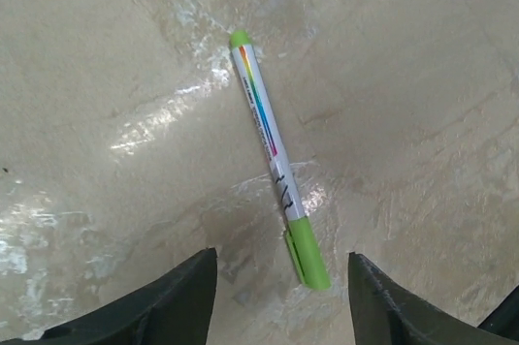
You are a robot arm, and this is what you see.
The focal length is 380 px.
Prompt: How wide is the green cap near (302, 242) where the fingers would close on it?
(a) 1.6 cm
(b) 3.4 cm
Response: a

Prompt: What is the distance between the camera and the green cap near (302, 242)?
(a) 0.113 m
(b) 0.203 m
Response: b

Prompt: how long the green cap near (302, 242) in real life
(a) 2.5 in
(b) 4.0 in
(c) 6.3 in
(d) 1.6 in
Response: d

